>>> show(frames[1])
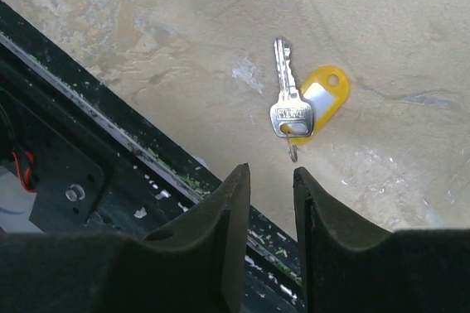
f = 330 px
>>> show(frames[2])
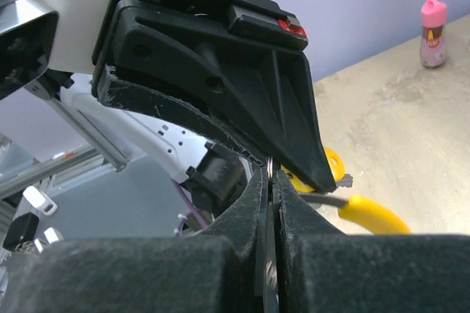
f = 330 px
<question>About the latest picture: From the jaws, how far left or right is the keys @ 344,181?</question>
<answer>43 mm right.</answer>
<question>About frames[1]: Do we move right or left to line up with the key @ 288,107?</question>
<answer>Right.</answer>
